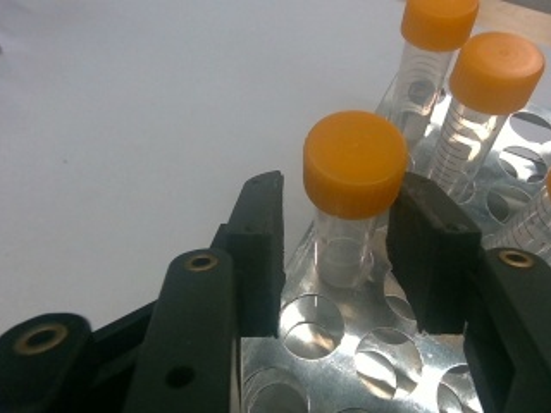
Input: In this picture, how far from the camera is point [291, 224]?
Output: 8.2 inches
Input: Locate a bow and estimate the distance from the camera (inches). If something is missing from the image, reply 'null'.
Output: null
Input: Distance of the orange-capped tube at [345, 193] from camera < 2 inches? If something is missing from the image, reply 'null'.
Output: no
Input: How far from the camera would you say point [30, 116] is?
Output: 10.1 inches
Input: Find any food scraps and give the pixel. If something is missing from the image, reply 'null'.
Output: null
